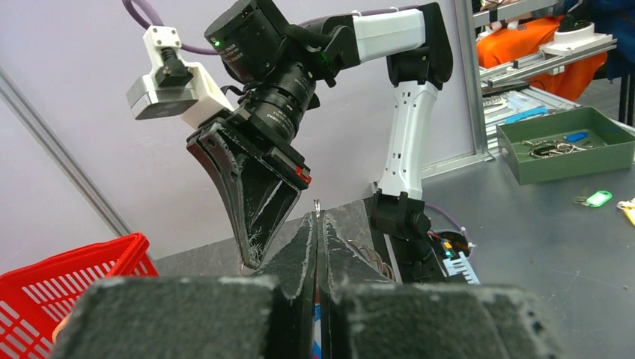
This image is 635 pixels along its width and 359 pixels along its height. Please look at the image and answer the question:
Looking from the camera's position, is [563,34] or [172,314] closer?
[172,314]

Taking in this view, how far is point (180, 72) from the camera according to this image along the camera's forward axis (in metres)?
0.24

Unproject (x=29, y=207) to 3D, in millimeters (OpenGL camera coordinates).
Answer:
(-666, -62, -727)

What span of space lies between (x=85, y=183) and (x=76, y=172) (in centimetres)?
3.6

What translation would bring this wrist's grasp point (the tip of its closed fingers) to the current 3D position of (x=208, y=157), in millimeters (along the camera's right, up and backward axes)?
(-96, 38, -126)

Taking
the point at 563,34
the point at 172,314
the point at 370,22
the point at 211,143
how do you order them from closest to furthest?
the point at 172,314 < the point at 211,143 < the point at 370,22 < the point at 563,34

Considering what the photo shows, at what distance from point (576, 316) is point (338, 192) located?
0.56 metres

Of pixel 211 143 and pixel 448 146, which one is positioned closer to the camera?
pixel 211 143

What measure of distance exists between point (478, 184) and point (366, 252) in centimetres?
30.4

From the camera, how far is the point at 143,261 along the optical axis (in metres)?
0.53

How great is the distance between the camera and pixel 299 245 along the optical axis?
3.99 inches

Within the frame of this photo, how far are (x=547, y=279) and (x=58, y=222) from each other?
1028 mm

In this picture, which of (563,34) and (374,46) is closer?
(374,46)

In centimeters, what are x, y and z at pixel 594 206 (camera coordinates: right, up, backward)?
(47.9, -4.5, -56.3)

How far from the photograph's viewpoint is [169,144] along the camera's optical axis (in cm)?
82.8

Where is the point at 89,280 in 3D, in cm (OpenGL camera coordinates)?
(-42.2, -18.1, -58.0)

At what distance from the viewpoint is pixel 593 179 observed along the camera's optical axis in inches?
24.53

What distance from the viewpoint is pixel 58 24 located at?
69.8 centimetres

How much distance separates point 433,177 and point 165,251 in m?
0.81

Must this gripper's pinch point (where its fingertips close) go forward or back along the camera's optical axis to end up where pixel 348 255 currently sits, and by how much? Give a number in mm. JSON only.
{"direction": "back", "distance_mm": 55}

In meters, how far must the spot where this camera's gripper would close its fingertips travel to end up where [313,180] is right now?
0.72

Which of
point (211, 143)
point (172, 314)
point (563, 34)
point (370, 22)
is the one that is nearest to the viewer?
point (172, 314)

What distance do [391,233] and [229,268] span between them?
0.44 metres

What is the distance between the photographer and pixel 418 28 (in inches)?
18.67

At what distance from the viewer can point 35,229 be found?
727 millimetres

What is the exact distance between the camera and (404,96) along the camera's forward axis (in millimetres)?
532

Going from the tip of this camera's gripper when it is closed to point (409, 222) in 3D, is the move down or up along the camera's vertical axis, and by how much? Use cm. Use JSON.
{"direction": "down", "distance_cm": 4.9}
